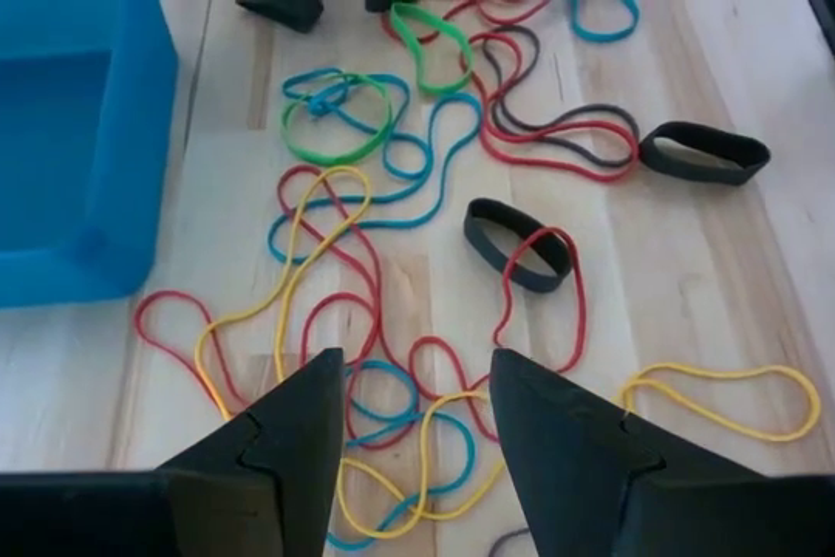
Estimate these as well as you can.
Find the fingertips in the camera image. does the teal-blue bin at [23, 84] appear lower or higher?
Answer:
higher
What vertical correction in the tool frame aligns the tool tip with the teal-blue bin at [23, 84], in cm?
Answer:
up: 6.6
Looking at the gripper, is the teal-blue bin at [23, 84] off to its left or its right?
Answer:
left
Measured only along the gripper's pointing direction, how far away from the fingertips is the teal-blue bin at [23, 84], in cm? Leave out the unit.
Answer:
22.3
